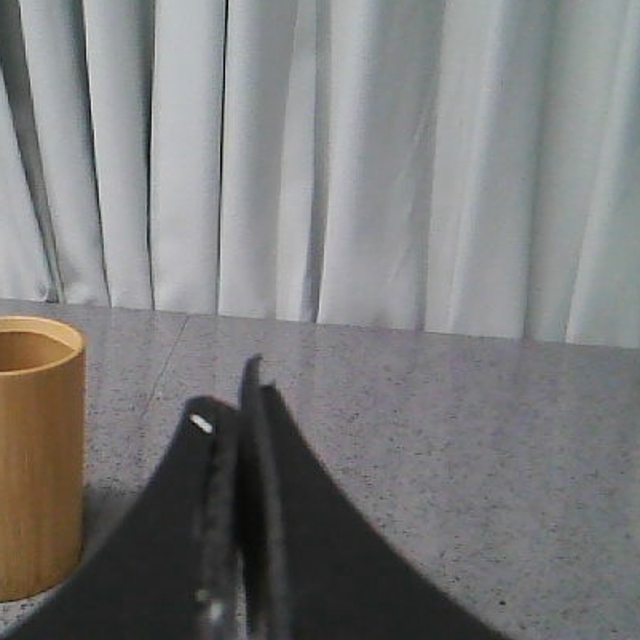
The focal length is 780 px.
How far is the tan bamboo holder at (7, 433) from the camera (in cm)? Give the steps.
Actual size ≈ 15.0 cm
Edge pixels: (5, 316), (5, 599)
Size in the image = 599 - 316 = 283 px
Distance = focal length · actual size / size in the image = 780 · 15.0 / 283 = 41.3 cm
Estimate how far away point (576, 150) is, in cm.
78.2
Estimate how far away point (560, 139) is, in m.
0.782
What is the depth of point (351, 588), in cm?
6.7
